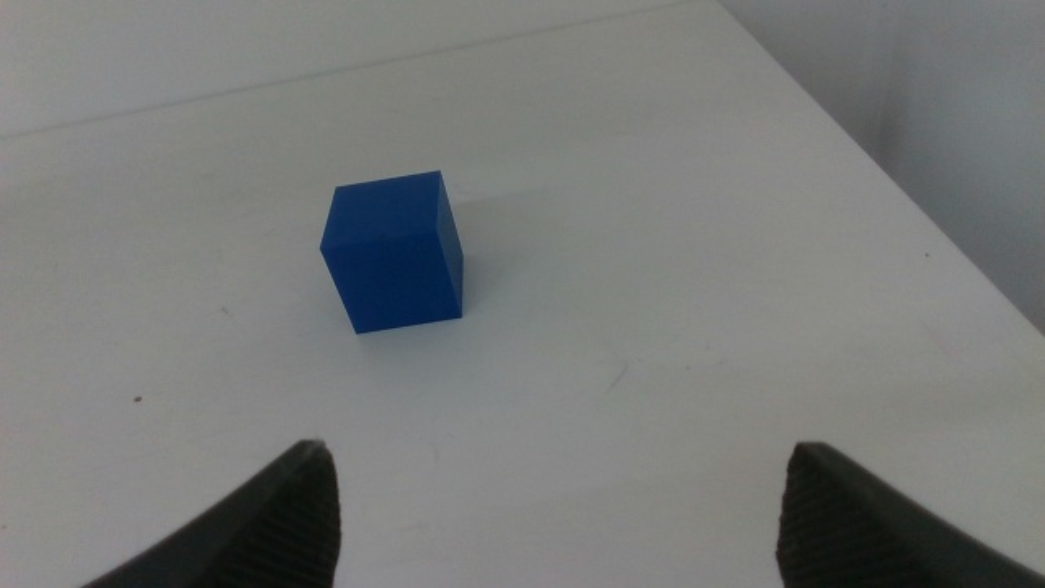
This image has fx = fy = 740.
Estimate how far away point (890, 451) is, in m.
0.252
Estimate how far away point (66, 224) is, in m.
0.478
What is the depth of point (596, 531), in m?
0.247
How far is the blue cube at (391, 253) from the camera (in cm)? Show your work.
Actual size ≈ 6.7 cm
Endpoints: (380, 181), (403, 325)
Size in pixels = √((403 − 380)² + (325 − 181)²) = 146 px
Depth = focal length × actual size / size in pixels = 740 × 6.7 / 146 = 34.0 cm
